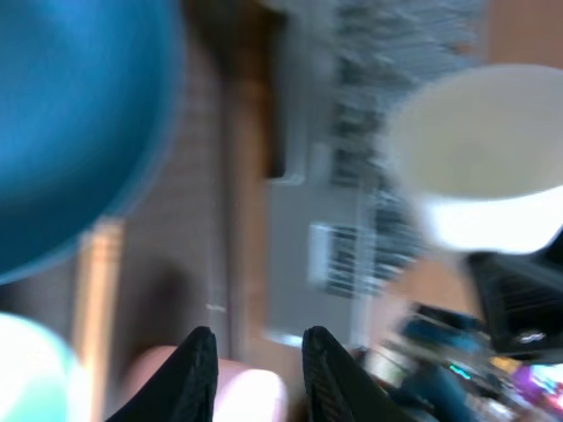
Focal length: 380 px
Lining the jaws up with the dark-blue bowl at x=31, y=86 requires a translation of 4.4 in to the left and 1.8 in up.
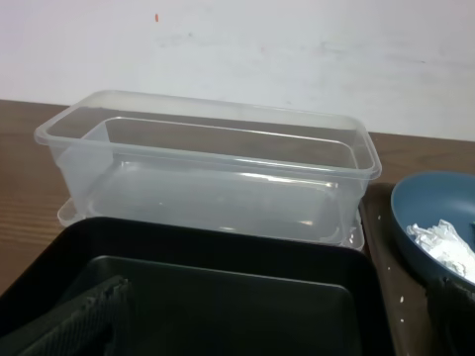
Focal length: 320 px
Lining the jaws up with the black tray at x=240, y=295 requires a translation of 1.3 in to the left and 5.7 in down.
